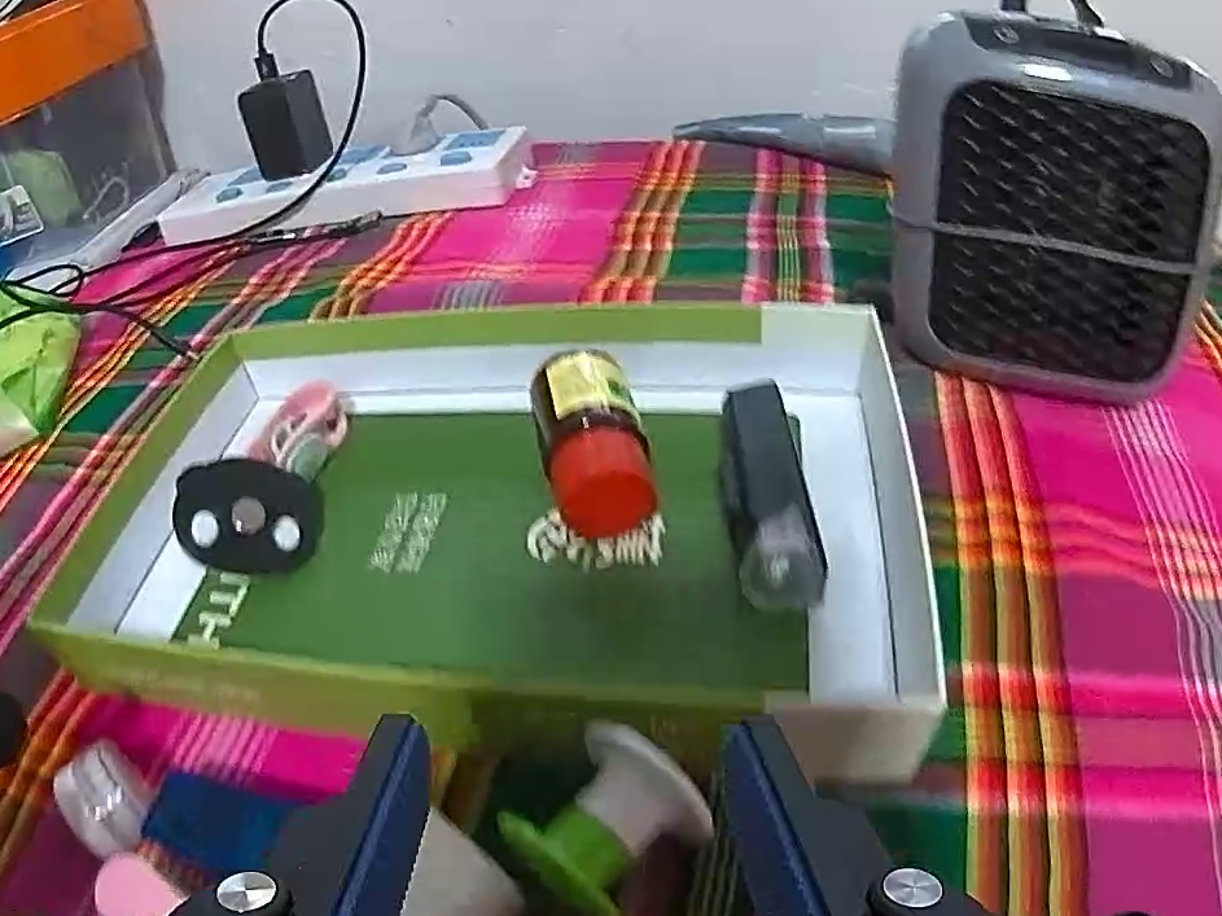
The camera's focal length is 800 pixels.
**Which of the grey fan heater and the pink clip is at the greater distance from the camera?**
pink clip

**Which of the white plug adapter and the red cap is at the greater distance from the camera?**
red cap

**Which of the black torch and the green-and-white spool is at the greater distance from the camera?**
black torch

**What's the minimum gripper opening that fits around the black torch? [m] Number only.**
0.022

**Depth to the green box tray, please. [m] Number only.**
0.176

